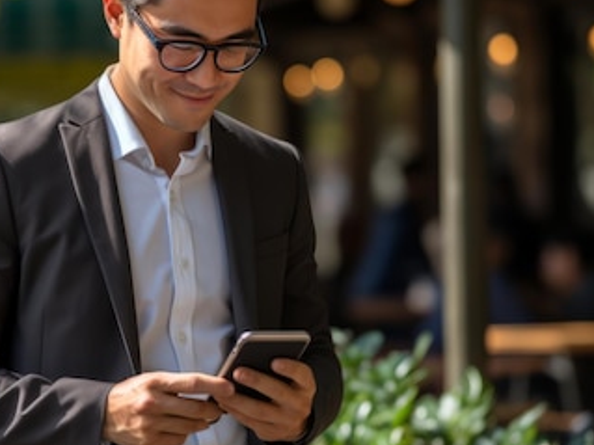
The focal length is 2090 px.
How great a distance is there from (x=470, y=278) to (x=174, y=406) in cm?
292

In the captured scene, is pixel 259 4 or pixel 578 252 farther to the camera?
pixel 578 252

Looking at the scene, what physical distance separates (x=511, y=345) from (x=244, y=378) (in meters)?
7.78

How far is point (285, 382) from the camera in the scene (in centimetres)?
304

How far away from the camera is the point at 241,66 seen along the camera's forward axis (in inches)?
123

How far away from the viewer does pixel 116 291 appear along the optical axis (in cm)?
311

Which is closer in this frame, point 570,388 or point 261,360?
point 261,360

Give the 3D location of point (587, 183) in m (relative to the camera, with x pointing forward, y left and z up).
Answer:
(15.01, -2.06, 0.28)

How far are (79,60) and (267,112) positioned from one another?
653 centimetres

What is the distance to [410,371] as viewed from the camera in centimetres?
548

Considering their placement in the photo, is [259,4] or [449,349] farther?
[449,349]

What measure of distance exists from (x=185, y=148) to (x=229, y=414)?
49cm

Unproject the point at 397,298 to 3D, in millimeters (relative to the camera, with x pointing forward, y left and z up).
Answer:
(14135, -675, -513)

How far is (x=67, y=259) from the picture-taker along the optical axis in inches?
124

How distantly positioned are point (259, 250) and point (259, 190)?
4.3 inches

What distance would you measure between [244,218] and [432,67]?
48.2 feet

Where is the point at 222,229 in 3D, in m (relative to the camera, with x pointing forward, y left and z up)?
(3.29, 0.12, -0.01)

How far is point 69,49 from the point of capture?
14.7 metres

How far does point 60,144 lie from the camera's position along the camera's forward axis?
3.24 m

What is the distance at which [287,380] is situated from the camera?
304 cm

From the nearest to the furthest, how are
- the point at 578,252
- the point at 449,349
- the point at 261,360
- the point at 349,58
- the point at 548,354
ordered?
the point at 261,360 → the point at 449,349 → the point at 548,354 → the point at 578,252 → the point at 349,58

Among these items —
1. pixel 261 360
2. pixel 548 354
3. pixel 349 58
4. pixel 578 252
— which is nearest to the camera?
pixel 261 360

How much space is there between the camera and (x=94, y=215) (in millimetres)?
3163
